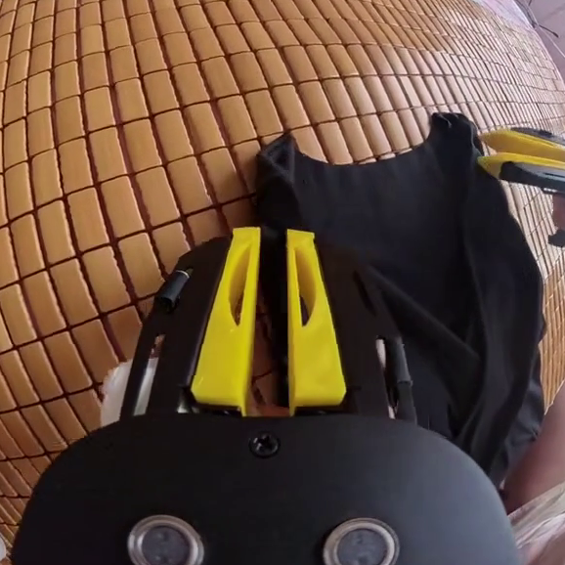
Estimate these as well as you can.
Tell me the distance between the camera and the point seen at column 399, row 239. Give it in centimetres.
19.7 cm.
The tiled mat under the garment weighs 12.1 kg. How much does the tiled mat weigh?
12.1 kg
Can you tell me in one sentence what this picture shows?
A black gripper with yellow fingers is held over a tiled mat where a black garment is laid out, with another yellow-tipped gripper at the right edge.
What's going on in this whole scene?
A black garment lies on a mat made of small brown tiles, seen through a wide-angle camera. A black gripper with two yellow fingers fills the foreground, and a similar yellow-tipped tool reaches in from the right near the garment's top corner. Part of a person's skin and some pale fabric can be seen near the lower right edge.
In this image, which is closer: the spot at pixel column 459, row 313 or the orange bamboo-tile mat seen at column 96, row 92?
The orange bamboo-tile mat seen at column 96, row 92.
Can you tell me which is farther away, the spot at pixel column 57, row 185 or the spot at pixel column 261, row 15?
The spot at pixel column 261, row 15.
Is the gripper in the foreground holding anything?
Nothing clearly visible between its fingers
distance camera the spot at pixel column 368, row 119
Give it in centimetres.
18.9 cm.
